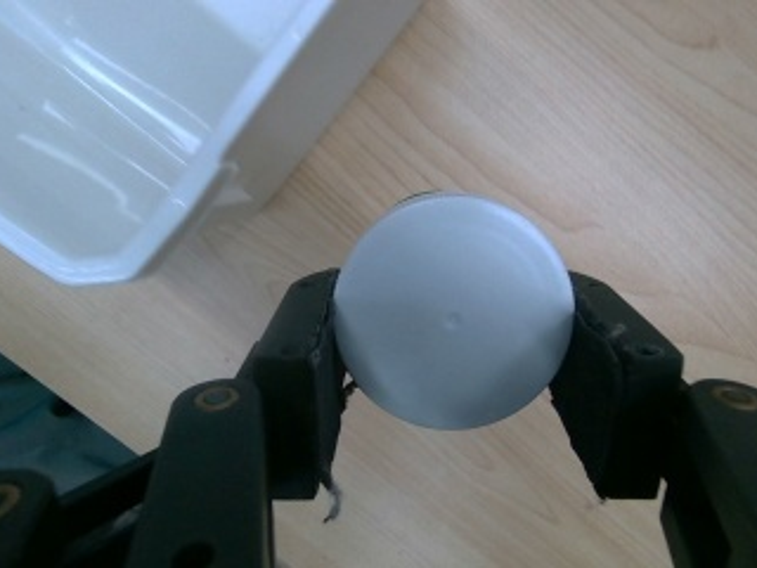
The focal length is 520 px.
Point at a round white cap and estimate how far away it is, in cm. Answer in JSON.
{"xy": [455, 299], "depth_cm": 8.7}
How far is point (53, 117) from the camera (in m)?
0.25
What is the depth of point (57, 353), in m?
0.28
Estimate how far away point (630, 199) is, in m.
0.25
